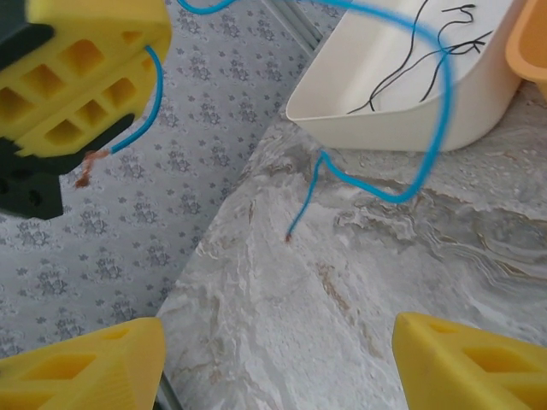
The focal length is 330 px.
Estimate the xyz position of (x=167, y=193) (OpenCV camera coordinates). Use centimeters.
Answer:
(-20.3, -2.3, 63.4)

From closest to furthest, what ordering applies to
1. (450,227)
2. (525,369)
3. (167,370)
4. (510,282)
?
1. (525,369)
2. (510,282)
3. (450,227)
4. (167,370)

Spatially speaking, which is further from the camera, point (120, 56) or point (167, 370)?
point (167, 370)

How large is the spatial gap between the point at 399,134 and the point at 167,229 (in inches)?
18.64

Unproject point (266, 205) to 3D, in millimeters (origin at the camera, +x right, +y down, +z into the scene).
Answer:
(-13, 0, 504)

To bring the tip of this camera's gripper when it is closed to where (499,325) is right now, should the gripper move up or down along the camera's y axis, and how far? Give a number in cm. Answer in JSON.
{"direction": "down", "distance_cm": 4.1}

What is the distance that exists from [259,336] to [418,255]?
0.191 meters

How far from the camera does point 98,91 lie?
10.5 centimetres

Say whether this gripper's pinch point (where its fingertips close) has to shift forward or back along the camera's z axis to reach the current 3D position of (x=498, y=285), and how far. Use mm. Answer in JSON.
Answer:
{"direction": "forward", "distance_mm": 131}

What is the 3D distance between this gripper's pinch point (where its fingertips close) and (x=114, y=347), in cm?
4.2

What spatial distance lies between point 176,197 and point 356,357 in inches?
18.63

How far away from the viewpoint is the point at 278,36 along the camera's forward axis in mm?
737

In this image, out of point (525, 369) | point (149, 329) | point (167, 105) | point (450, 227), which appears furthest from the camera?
point (167, 105)

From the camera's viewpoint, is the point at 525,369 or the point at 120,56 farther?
the point at 120,56

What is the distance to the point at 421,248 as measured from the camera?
280mm

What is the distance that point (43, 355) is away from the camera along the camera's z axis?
71 millimetres

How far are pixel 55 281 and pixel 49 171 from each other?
528 millimetres

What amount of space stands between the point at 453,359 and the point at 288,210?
1.283 feet

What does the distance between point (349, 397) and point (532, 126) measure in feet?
0.855

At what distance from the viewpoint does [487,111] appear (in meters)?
0.268

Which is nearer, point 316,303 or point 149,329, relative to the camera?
point 149,329

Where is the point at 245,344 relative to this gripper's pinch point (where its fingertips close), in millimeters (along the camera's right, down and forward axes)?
(-34, 121, 280)

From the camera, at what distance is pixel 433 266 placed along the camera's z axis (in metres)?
0.265

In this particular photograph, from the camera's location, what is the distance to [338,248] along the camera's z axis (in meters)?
0.350

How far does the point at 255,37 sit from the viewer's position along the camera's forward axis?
2.319 feet

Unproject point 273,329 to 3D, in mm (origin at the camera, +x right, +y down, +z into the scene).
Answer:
(-1, 132, 355)

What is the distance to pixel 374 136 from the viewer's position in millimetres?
338
